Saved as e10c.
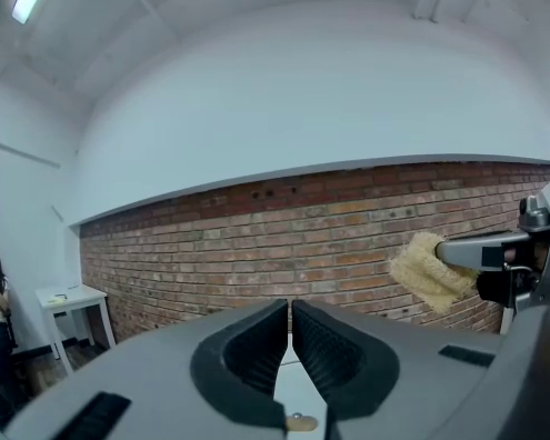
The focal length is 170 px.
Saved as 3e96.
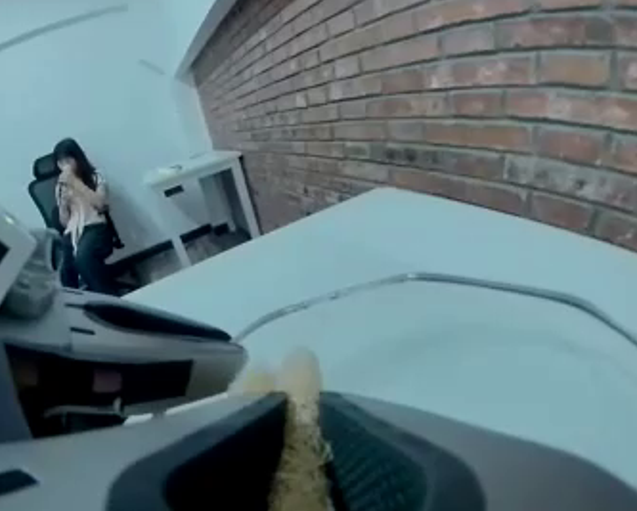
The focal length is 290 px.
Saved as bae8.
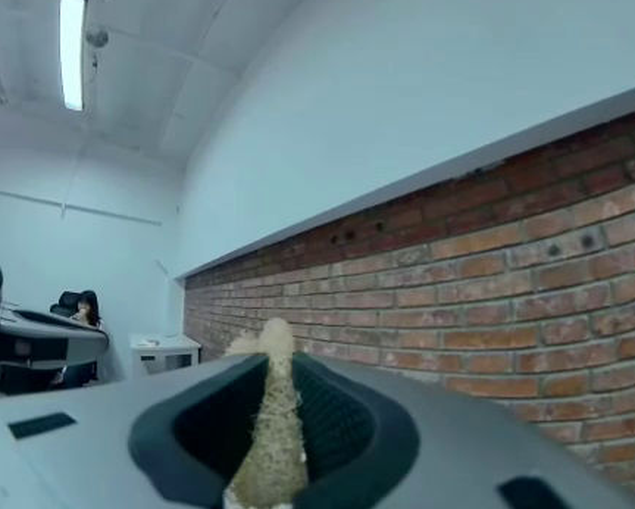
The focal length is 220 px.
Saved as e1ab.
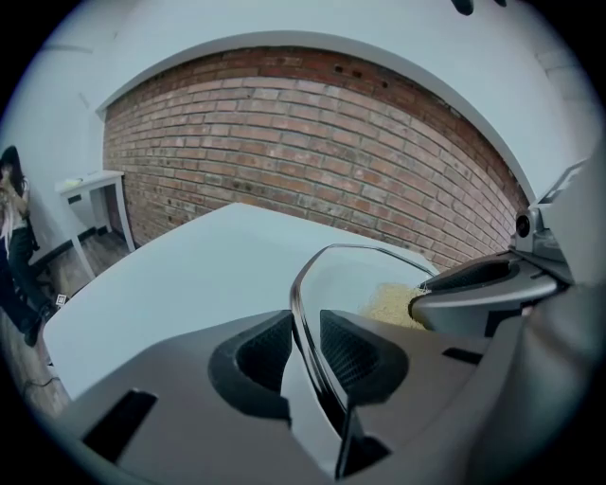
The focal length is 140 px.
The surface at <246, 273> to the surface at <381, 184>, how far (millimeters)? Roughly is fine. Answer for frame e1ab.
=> 586
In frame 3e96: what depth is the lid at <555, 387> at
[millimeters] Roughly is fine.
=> 172
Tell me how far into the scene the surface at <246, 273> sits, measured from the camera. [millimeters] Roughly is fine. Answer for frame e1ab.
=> 210
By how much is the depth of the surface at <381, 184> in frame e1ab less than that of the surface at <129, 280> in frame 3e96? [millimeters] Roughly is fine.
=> 1550
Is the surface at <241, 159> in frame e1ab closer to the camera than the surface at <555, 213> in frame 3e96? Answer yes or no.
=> No
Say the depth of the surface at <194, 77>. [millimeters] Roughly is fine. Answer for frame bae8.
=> 1465
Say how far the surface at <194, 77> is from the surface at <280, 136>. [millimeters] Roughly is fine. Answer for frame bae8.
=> 1474
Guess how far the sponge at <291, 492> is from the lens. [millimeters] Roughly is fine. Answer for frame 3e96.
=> 90
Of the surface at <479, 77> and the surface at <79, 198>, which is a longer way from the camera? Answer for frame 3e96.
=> surface at <79, 198>
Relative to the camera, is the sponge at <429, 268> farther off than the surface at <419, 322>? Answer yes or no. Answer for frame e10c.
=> No
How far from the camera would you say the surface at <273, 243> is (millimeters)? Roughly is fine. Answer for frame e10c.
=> 777
